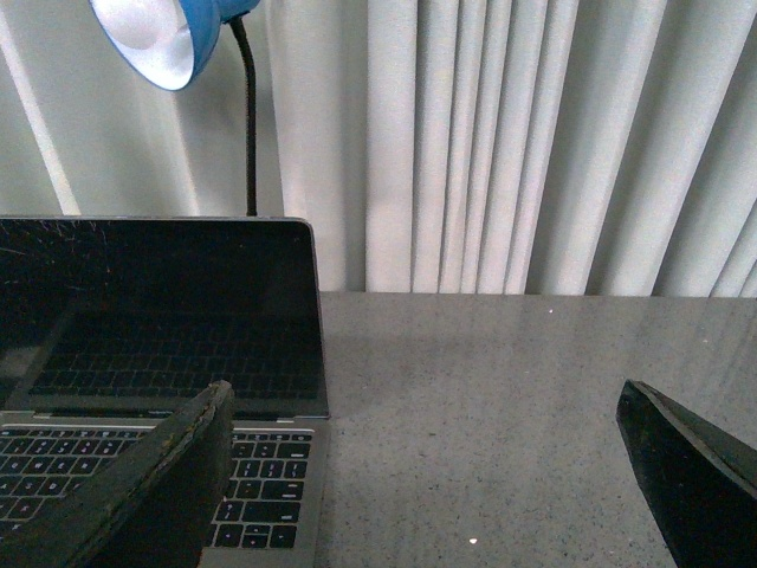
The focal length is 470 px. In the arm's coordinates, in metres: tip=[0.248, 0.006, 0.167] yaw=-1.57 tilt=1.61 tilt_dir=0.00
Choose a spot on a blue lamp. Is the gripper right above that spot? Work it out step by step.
Blue lamp: at (160, 36)
Going straight down, the gripper lands: below the image
Error right in the image ≈ -0.177 m
Error up in the image ≈ 0.330 m
Image right, in the arm's axes = (cos(yaw), sin(yaw)) = (cos(-1.57), sin(-1.57)) = (0.001, -1.000)
Image up, in the arm's axes = (-sin(yaw), cos(yaw)) = (1.000, 0.001)
Move = error right × image right + error up × image up = -0.177 × (0.001, -1.000) + 0.330 × (1.000, 0.001) = (0.330, 0.177) m
New position = tip + move = (0.248, 0.006) + (0.330, 0.177) = (0.578, 0.183) m
Distance to move = √(0.330² + 0.177²) = 0.374 m
Lined up (within 0.02 m)? 0.374 ≥ 0.02, so no
